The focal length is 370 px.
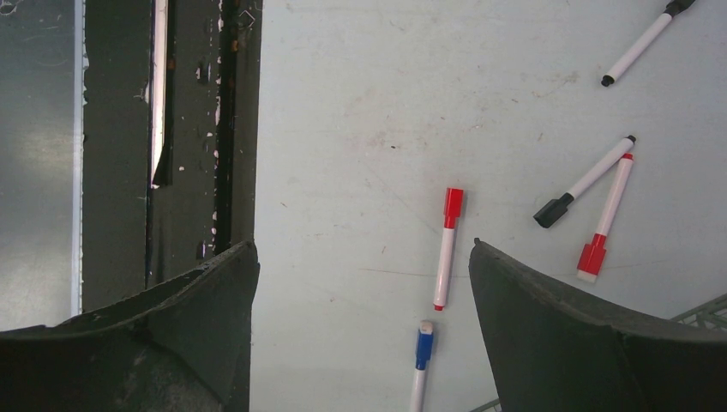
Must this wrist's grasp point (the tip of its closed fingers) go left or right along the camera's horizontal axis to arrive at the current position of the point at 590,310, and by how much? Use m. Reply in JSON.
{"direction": "right", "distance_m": 0.051}

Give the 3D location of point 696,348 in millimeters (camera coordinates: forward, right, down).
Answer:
(48, 43, 19)

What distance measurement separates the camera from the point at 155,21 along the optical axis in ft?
1.034

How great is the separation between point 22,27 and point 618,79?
514 mm

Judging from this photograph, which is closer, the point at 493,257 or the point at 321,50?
the point at 493,257

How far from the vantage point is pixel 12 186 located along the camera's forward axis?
0.327 meters

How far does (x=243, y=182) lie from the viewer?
0.325m

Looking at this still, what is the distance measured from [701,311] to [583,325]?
0.350 meters

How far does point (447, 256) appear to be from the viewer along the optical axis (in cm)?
31.3

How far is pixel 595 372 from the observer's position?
0.068 metres

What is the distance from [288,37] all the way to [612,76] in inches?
10.78

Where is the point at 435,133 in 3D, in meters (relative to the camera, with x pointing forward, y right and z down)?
(0.317, 0.059, -0.062)

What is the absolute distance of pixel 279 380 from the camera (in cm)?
33.1

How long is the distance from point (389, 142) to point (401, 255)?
9.8 centimetres

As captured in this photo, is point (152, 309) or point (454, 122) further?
point (454, 122)

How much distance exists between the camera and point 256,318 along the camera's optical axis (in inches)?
12.96

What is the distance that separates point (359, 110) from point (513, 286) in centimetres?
24.3

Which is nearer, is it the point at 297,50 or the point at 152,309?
the point at 152,309

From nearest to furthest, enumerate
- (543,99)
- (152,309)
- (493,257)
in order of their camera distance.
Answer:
(152,309), (493,257), (543,99)

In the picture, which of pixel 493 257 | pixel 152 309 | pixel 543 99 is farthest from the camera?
pixel 543 99

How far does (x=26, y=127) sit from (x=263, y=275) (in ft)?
0.810

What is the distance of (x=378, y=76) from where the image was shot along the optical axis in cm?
31.6

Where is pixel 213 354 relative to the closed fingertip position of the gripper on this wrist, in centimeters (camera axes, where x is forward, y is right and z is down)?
(-4.6, -4.2, 2.5)

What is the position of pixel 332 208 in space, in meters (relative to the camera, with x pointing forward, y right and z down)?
(0.322, -0.030, 0.002)

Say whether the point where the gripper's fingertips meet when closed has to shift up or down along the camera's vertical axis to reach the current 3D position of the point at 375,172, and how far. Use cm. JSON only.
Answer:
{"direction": "up", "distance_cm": 4.6}

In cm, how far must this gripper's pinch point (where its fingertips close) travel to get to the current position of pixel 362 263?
17.7

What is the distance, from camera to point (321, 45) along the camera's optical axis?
316 mm
